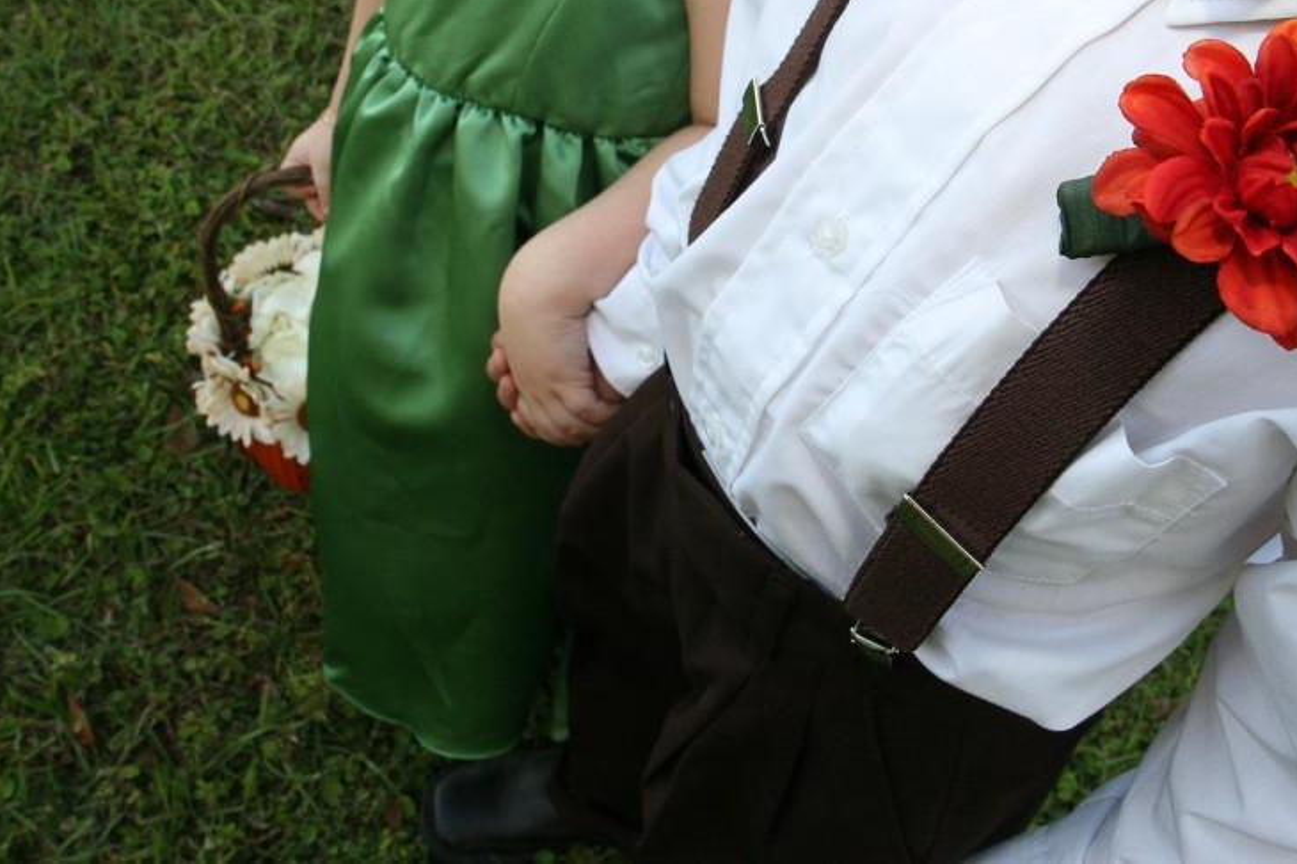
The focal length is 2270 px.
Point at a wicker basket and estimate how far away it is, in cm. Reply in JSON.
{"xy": [240, 319], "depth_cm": 142.8}
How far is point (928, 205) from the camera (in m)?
0.869
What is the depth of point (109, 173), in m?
1.744
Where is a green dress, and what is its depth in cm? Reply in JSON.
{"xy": [446, 212], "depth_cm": 121.8}
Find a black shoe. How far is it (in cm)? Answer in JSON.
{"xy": [496, 809], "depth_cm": 143.7}
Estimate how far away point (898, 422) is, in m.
0.884
